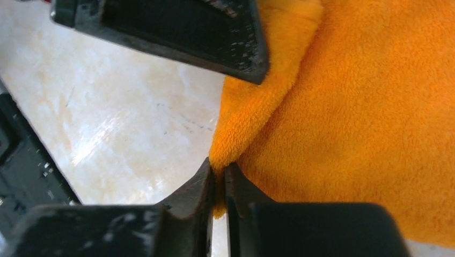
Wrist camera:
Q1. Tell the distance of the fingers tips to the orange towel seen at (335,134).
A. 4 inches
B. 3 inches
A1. B. 3 inches

